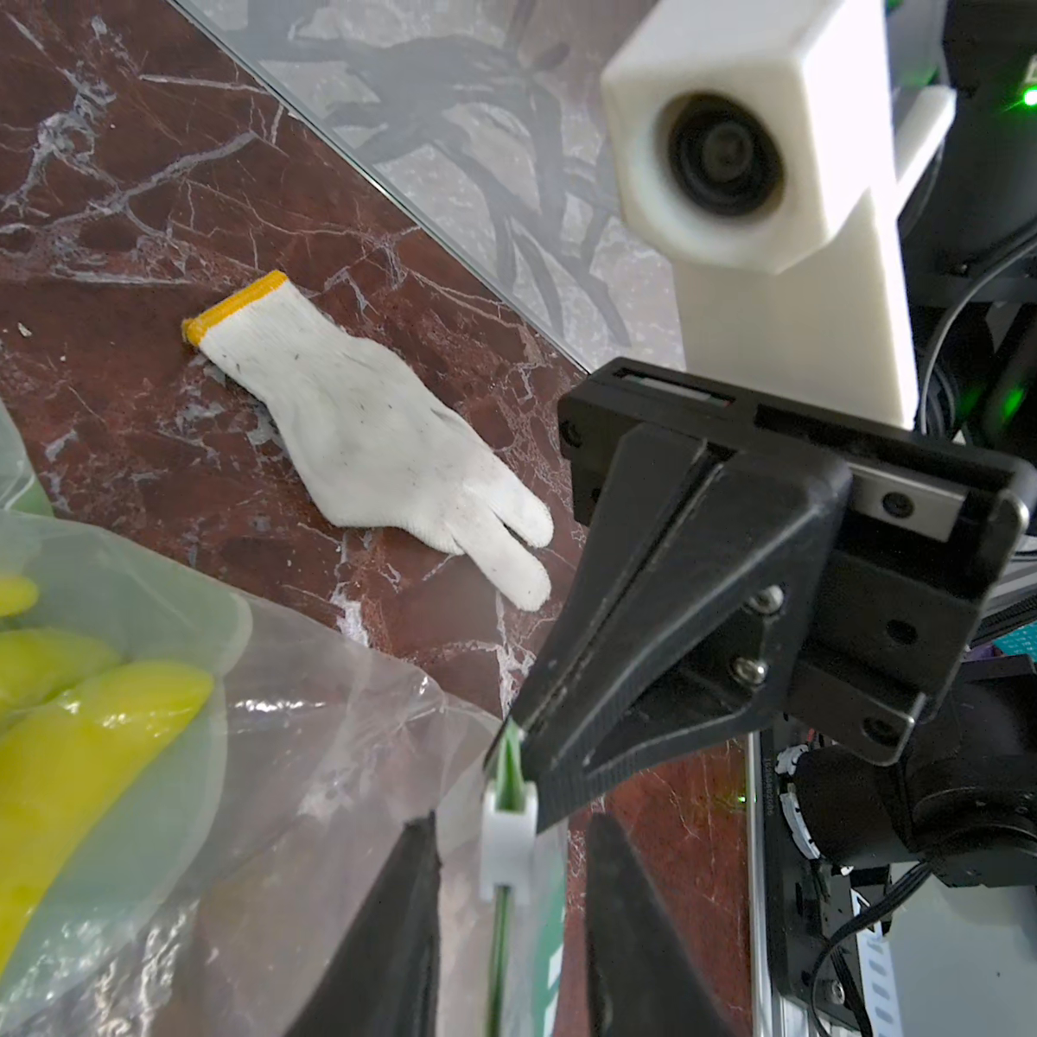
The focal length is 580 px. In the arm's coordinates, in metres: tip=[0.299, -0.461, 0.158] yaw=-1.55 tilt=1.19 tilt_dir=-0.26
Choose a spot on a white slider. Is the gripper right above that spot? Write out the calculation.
White slider: pixel (509, 834)
Where the gripper would land: (266, 909)
Offset right in the picture: about -0.002 m
Offset up in the picture: about 0.001 m
Picture right, in the arm's axes = (cos(yaw), sin(yaw)) = (cos(-1.55), sin(-1.55)) = (0.021, -1.000)
Picture up, in the arm's axes = (-sin(yaw), cos(yaw)) = (1.000, 0.021)
Move = offset right * picture right + offset up * picture up = -0.002 * (0.021, -1.000) + 0.001 * (1.000, 0.021) = (0.001, 0.002) m
New position = tip + move = (0.299, -0.461) + (0.001, 0.002) = (0.300, -0.459) m
Distance to move = sqrt(0.001^2 + 0.002^2) = 0.002 m
Lined up (within 0.02 m)? 0.002 < 0.02, so yes
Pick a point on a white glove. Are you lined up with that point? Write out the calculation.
White glove: pixel (388, 449)
Where the gripper would land: (266, 909)
Offset right in the picture: about 0.011 m
Offset up in the picture: about 0.182 m
Picture right, in the arm's axes = (cos(yaw), sin(yaw)) = (cos(-1.55), sin(-1.55)) = (0.021, -1.000)
Picture up, in the arm's axes = (-sin(yaw), cos(yaw)) = (1.000, 0.021)
Move = offset right * picture right + offset up * picture up = 0.011 * (0.021, -1.000) + 0.182 * (1.000, 0.021) = (0.182, -0.007) m
New position = tip + move = (0.299, -0.461) + (0.182, -0.007) = (0.481, -0.468) m
Distance to move = sqrt(0.182^2 + (-0.007)^2) = 0.182 m
Lined up (within 0.02 m)? 0.182 >= 0.02, so no
